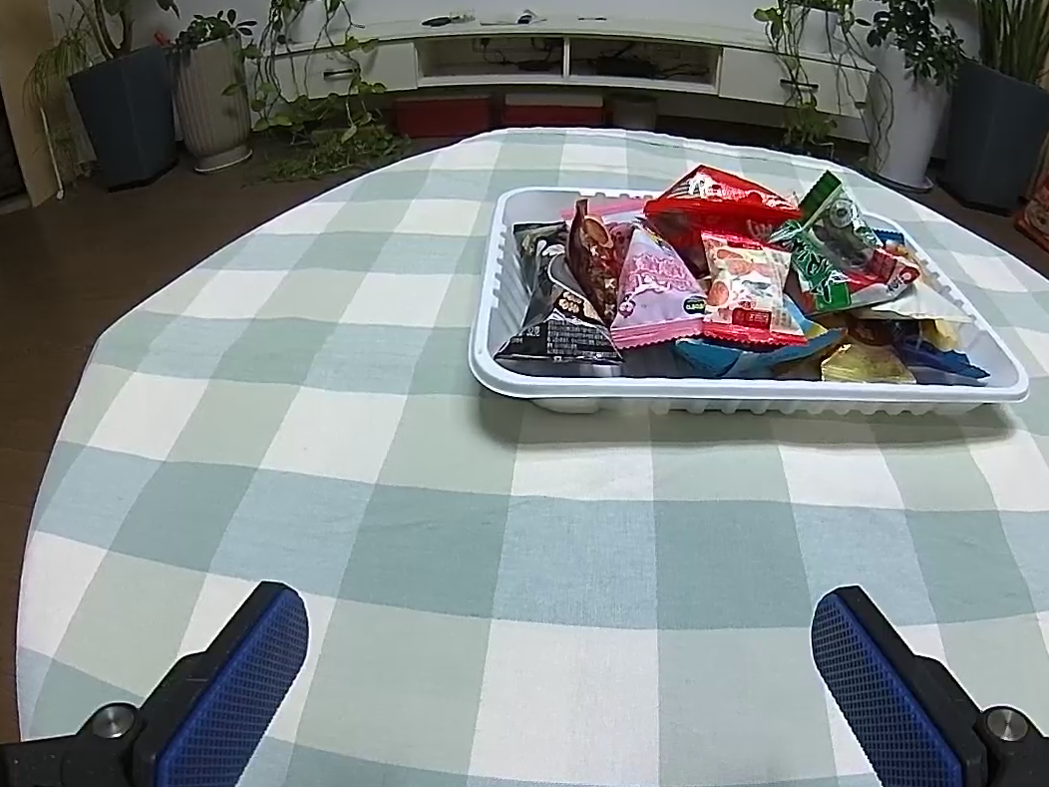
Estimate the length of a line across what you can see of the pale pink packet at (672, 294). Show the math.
True span ≈ 3.8 cm
Endpoints: (619, 284), (704, 300)
Apparent span = √((704 - 619)² + (300 - 284)²) = 86 px
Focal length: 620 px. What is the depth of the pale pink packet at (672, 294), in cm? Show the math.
Distance = focal length · true span / apparent span = 620 · 3.8 / 86 = 27.4 cm
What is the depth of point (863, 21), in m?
1.62
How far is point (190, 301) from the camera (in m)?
0.33
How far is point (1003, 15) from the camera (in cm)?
137.5
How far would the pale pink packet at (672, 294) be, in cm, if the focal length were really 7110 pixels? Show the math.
Distance = focal length · true span / apparent span = 7110 · 3.8 / 86 = 314.2 cm
